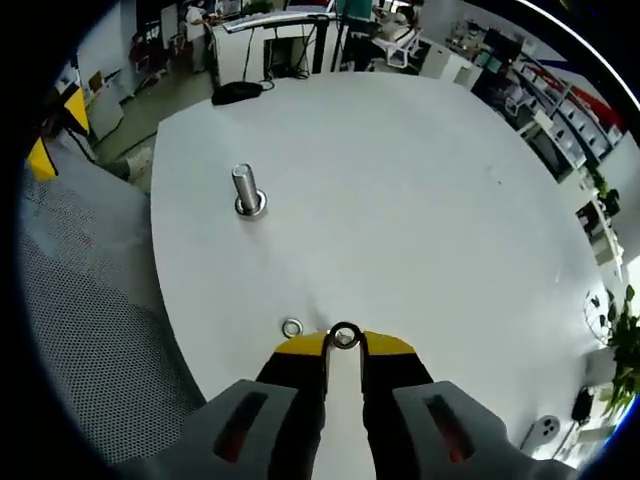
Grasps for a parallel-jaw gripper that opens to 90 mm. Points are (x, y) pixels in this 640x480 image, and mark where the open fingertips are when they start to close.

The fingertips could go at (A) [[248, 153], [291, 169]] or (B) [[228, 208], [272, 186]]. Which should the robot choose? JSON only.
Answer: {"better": "B", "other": "misses"}

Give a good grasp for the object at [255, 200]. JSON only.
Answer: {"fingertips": [[228, 198], [266, 184]]}

